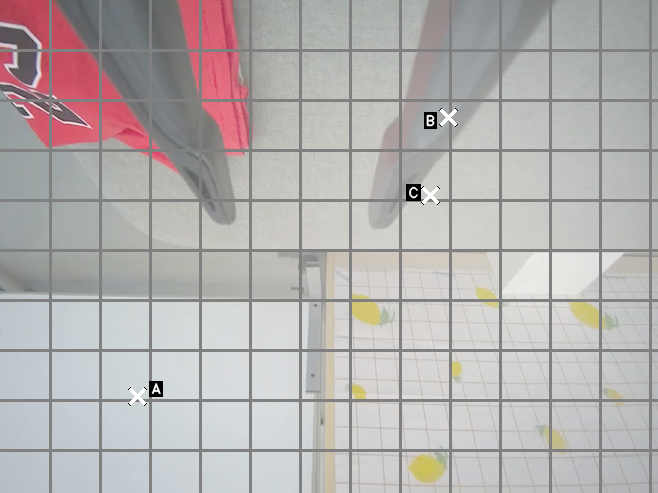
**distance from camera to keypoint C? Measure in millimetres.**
356 mm

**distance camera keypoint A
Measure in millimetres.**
909 mm

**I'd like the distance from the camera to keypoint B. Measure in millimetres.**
70 mm

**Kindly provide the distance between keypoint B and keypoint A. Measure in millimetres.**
1099 mm

